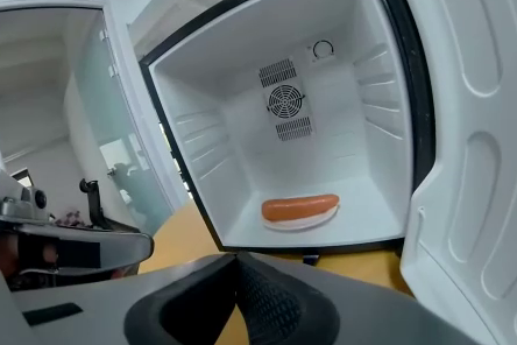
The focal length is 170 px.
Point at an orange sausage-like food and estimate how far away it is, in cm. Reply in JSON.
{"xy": [283, 209], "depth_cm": 37.8}
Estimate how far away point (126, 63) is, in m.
1.054
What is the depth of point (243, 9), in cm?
19.6
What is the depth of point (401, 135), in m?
0.194
